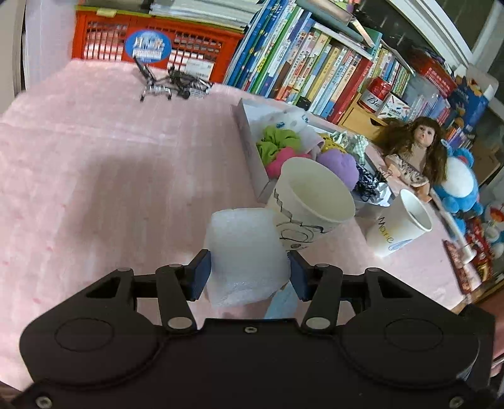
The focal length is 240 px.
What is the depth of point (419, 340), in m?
0.042
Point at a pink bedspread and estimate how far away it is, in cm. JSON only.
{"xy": [109, 181], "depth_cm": 21.3}
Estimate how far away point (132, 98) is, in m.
0.330
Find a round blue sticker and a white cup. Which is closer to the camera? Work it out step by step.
Round blue sticker: pixel (149, 46), depth ≈ 38.7 cm
White cup: pixel (310, 213), depth ≈ 17.1 cm
Depths: 17.1 < 38.7
Answer: white cup
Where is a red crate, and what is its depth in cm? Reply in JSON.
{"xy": [100, 37], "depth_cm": 33.7}
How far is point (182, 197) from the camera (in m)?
0.242
